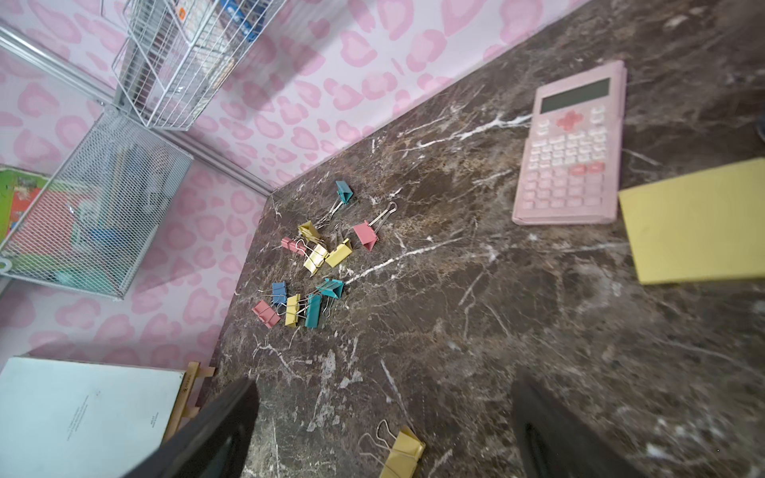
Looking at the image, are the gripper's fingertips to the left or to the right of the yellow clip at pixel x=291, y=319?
right
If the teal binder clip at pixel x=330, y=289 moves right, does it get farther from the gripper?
no
